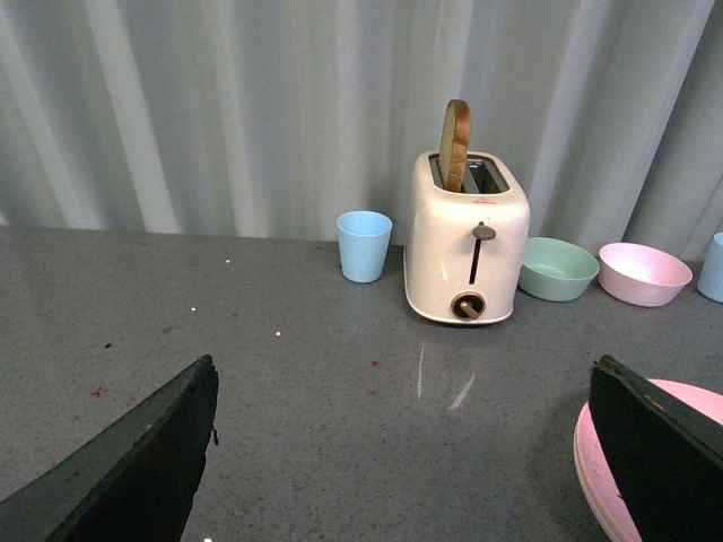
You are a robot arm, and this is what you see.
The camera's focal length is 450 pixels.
L/R of the pink plate near (585,451) w.r.t. gripper:
right
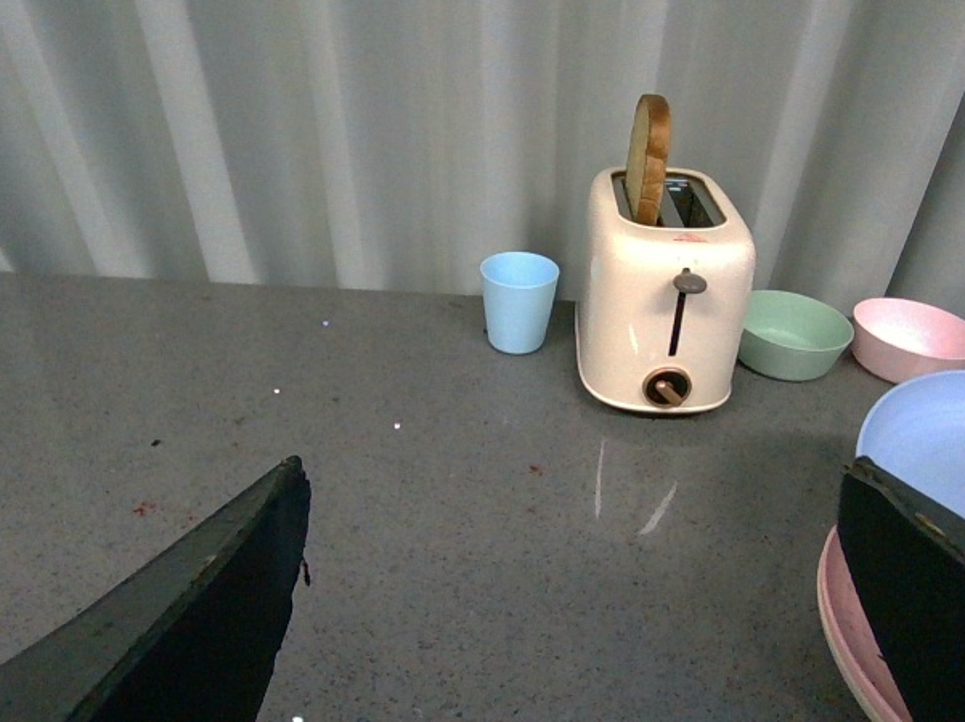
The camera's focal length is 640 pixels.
L/R of the light blue plate near (948,432) w.r.t. gripper:
right
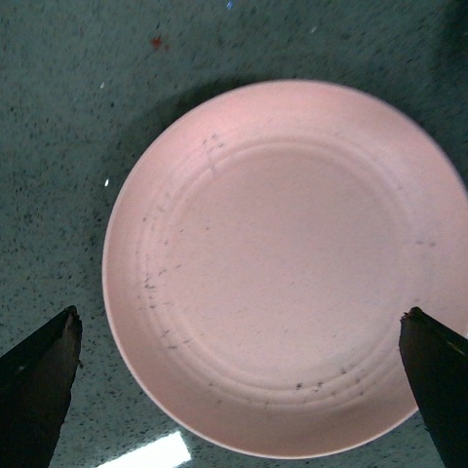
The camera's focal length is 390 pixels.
L/R of the pink plate near (293,214) w.r.t. gripper:
right
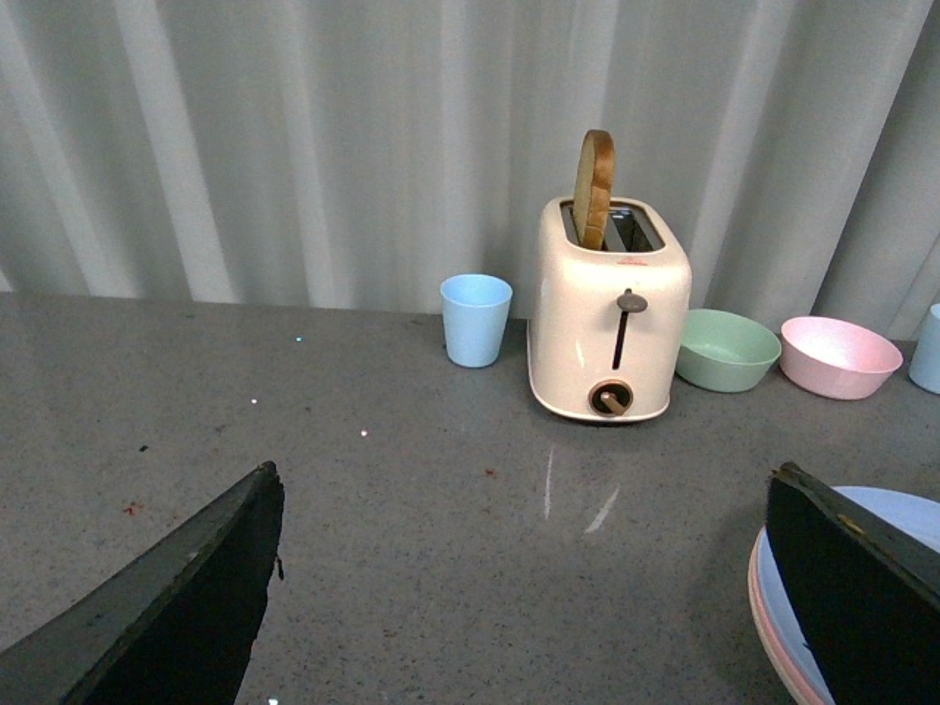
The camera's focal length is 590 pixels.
L/R of the light blue plate near (915,514) w.r.t. gripper:
right
